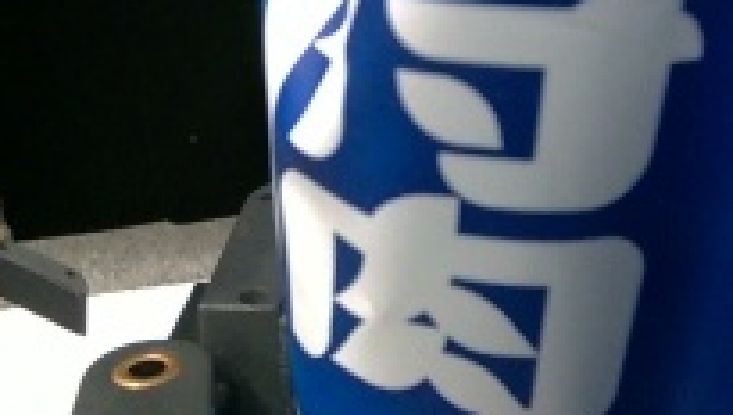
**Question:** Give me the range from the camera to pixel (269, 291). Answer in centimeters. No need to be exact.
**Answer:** Roughly 8 cm.

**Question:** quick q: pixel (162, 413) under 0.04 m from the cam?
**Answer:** no

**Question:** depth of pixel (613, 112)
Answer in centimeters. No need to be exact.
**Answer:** I'd say 5 cm.

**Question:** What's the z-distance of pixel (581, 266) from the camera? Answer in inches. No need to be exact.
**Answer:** It's about 2 in away.

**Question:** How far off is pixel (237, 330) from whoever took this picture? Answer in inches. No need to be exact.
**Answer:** 3 in.

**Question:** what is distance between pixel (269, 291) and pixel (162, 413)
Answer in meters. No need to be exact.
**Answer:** Around 0.02 m, point to point.

